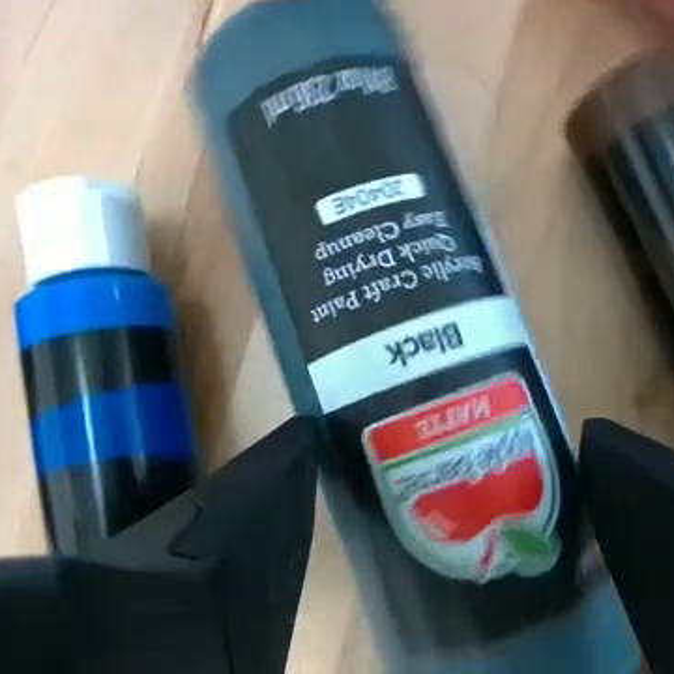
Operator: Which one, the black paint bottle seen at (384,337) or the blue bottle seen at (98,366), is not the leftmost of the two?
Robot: the black paint bottle
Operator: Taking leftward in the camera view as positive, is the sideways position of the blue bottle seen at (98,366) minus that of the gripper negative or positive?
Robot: positive
